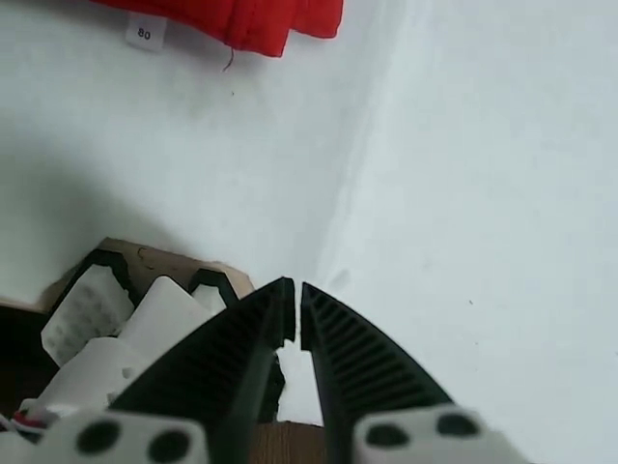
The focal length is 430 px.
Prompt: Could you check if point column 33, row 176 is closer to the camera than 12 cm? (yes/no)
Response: no

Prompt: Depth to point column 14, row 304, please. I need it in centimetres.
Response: 24.0

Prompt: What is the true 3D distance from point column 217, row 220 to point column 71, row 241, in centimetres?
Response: 7.6

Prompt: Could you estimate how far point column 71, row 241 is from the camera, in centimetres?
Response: 21.9

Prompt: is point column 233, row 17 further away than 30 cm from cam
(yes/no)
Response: no

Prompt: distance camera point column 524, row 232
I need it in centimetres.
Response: 20.3

